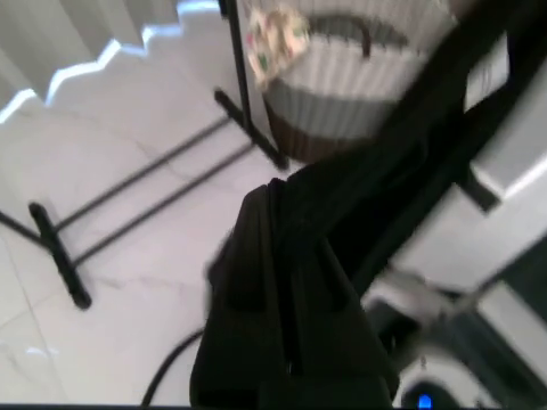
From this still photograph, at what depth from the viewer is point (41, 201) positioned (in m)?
1.14

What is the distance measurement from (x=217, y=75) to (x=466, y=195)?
933 mm

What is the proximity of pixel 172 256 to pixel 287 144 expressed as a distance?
0.48m

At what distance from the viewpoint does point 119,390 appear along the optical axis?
0.88 metres

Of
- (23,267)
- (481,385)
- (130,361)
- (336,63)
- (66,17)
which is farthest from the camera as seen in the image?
(66,17)

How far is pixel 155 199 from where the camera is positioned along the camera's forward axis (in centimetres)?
113.5

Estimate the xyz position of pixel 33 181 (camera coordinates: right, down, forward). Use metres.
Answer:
(-0.809, -0.079, 1.173)

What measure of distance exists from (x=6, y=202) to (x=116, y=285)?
0.52 meters

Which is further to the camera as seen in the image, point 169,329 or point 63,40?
point 63,40

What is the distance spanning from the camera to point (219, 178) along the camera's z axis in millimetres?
1166

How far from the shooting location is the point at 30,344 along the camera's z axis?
3.060 ft

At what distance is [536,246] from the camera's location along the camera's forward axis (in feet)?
1.78

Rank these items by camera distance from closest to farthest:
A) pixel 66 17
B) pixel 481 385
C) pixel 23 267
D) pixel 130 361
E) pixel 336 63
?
pixel 481 385
pixel 336 63
pixel 130 361
pixel 23 267
pixel 66 17

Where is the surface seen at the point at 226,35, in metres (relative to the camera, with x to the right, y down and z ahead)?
(-0.191, -0.680, 1.473)

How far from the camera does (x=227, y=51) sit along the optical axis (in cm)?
143.2

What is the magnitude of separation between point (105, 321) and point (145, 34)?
1.14 meters

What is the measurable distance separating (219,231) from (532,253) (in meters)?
0.75

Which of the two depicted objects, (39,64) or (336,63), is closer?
(336,63)

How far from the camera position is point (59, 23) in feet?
4.07

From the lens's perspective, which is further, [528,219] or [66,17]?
[66,17]

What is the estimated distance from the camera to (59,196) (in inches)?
45.17

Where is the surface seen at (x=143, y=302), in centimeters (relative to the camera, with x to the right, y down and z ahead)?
(-35.9, 26.9, 98.8)

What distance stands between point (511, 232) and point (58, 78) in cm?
163.4
